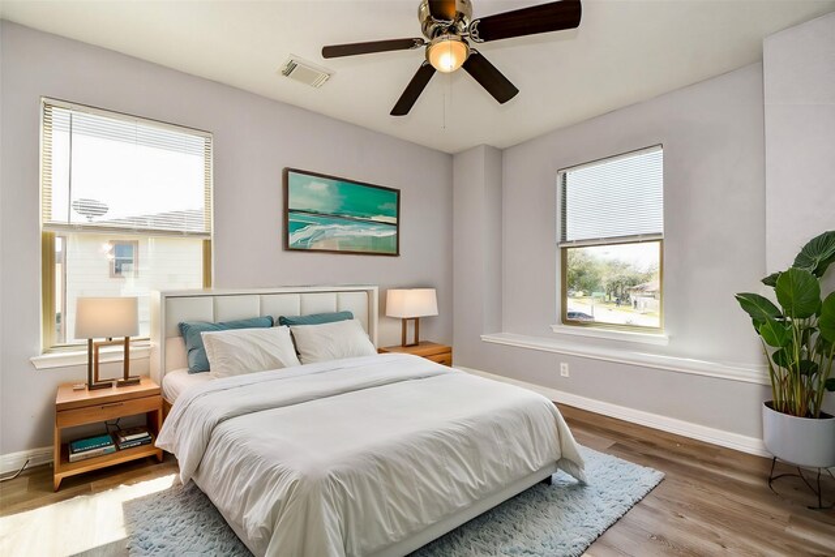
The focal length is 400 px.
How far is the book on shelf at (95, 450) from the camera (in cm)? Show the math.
Edges: (67, 453), (114, 442)
True size ≈ 29.4 cm
Size in the image = √((114 - 67)² + (453 - 442)²) = 48 px
Depth = focal length · true size / size in the image = 400 · 29.4 / 48 = 245.0 cm
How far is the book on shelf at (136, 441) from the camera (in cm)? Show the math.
Edges: (117, 444), (152, 438)
True size ≈ 23.6 cm
Size in the image = √((152 - 117)² + (444 - 438)²) = 36 px
Depth = focal length · true size / size in the image = 400 · 23.6 / 36 = 262.2 cm
